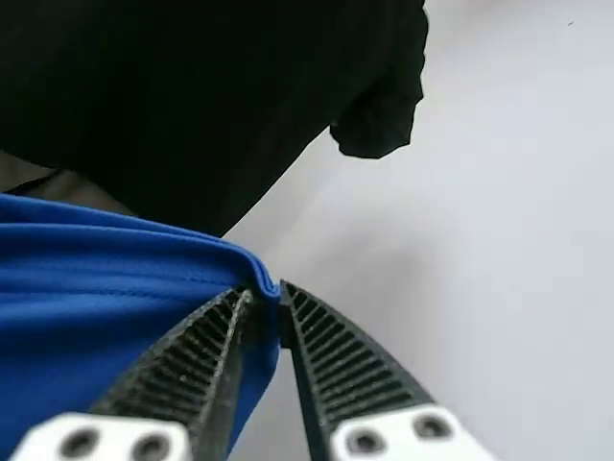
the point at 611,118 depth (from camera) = 47 centimeters
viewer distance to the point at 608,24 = 55 centimeters
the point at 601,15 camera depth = 57 centimeters
